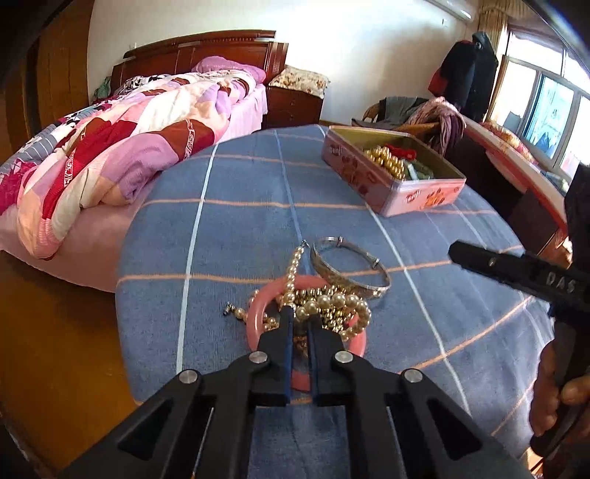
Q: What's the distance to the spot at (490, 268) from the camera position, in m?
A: It's about 0.110 meters away.
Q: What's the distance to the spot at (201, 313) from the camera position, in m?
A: It's about 0.128 meters away.
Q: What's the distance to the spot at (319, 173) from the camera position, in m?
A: It's about 0.277 meters away.
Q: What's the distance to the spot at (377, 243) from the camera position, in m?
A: It's about 0.208 meters away.
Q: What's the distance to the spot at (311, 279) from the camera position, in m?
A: It's about 0.150 meters away.
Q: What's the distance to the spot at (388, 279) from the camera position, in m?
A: It's about 0.179 meters away.
